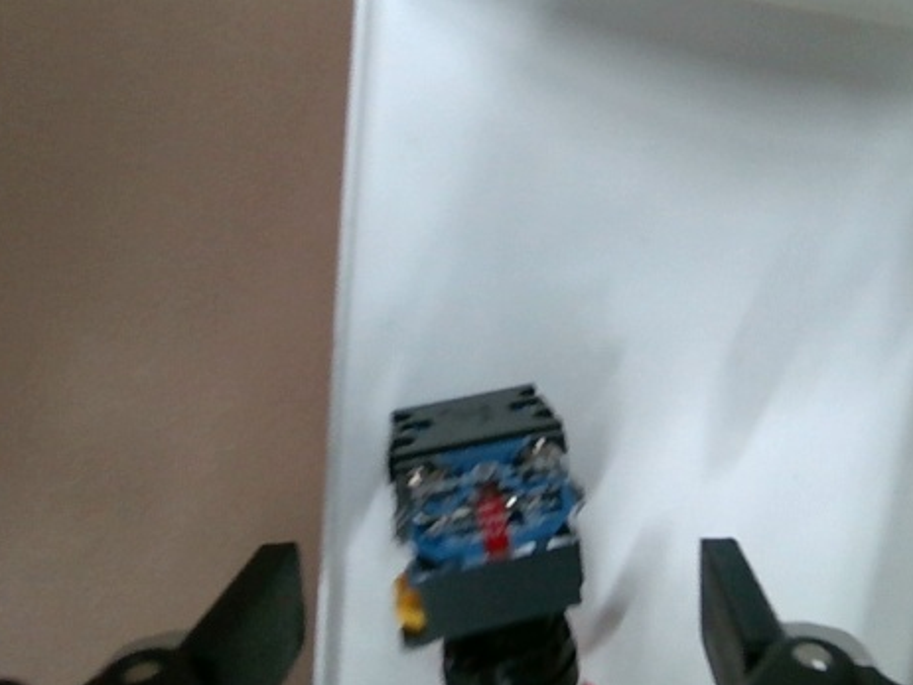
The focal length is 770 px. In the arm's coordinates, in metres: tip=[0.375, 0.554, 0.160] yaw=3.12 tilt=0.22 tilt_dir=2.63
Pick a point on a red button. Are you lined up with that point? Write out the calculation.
Red button: pixel (491, 543)
Where the gripper would land: (500, 561)
Gap right in the image ~ -0.003 m
Gap up in the image ~ 0.015 m
Image right, in the arm's axes = (cos(yaw), sin(yaw)) = (cos(3.12), sin(3.12)) = (-1.000, 0.022)
Image up, in the arm's axes = (-sin(yaw), cos(yaw)) = (-0.022, -1.000)
Move = gap right * image right + gap up * image up = -0.003 * (-1.000, 0.022) + 0.015 * (-0.022, -1.000) = (0.003, -0.015) m
New position = tip + move = (0.375, 0.554) + (0.003, -0.015) = (0.378, 0.539) m
Length of the move = sqrt(0.003**2 + (-0.015)**2) = 0.015 m
Lined up (within 0.02 m)? 0.015 < 0.02, so yes
